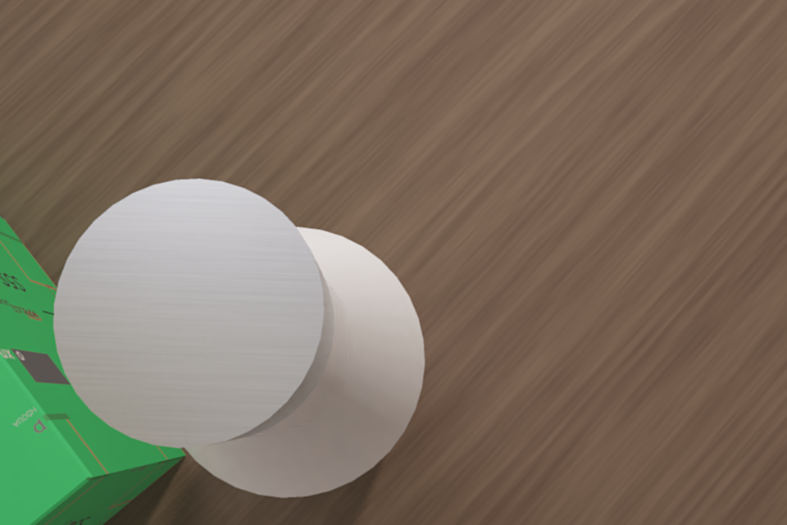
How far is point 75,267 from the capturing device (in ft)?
0.300

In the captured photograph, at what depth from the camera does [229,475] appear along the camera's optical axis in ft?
0.558

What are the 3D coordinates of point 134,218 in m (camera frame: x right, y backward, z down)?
(-0.029, -0.092, -0.005)

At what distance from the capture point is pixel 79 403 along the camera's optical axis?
0.247 m

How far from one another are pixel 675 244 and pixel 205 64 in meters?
0.206

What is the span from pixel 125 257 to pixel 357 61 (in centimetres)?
26.4

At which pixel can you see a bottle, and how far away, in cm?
(239, 338), 9.0 cm

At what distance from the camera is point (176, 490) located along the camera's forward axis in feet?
1.019

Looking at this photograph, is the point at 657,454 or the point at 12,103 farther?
the point at 12,103

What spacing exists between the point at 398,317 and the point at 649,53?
225 mm

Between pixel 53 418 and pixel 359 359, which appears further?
pixel 53 418

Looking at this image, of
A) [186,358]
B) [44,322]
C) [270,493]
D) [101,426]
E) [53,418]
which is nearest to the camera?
[186,358]

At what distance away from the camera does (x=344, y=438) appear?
156 mm

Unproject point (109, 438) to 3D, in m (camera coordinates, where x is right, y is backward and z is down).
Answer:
(-0.086, -0.248, 0.053)

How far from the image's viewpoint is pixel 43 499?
0.698 feet

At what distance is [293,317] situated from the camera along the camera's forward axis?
0.297 ft

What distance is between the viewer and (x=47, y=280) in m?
0.318

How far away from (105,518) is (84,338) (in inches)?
9.27
